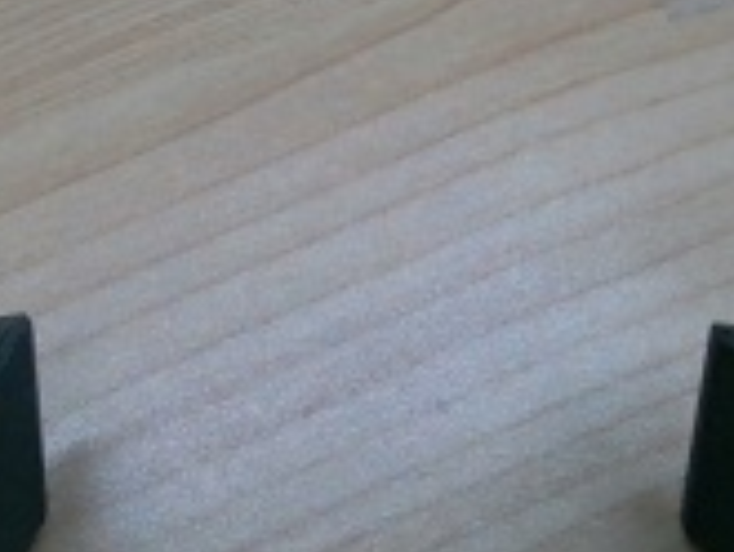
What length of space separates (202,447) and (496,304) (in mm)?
40

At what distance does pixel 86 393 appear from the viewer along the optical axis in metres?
0.11

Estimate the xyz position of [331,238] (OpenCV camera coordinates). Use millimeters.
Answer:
(-5, -5, 124)

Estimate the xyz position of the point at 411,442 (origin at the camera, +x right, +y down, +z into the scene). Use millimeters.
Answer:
(5, 19, 110)

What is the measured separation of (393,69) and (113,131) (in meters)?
0.04

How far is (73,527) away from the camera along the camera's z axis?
101 mm

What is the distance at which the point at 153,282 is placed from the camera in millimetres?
118

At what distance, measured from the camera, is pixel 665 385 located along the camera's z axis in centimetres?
11.7

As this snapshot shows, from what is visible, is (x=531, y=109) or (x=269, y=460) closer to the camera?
(x=269, y=460)

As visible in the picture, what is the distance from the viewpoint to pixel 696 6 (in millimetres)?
152

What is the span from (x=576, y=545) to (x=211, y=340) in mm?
47

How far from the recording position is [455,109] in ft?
0.45

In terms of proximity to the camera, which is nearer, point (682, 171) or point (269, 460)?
point (269, 460)

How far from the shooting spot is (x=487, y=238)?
12.6cm

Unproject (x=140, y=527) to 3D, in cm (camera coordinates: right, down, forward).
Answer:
(-2.5, 2.7, 10.2)

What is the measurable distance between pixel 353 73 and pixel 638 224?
0.04 meters

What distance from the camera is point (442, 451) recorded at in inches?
4.34

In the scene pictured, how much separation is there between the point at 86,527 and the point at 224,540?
1.5 centimetres

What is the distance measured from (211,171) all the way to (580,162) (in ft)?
0.16

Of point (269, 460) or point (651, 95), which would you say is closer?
point (269, 460)

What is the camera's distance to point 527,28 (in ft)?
0.48
